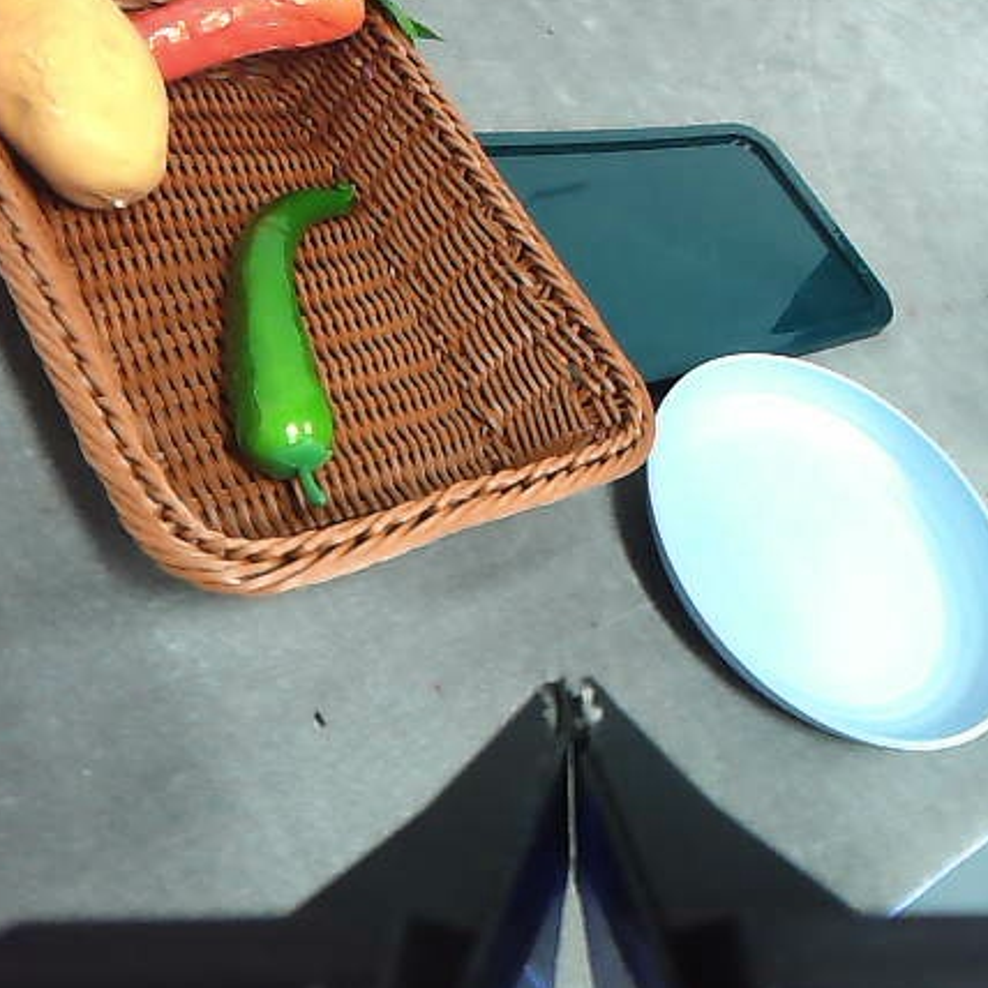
Q: Which of the green pepper at 271,347 or the potato would come nearer the other if slid leftward in the camera's view?
A: the green pepper
Q: Assuming the lens faces south, is the green pepper at 271,347 west or east of the potato?
A: west
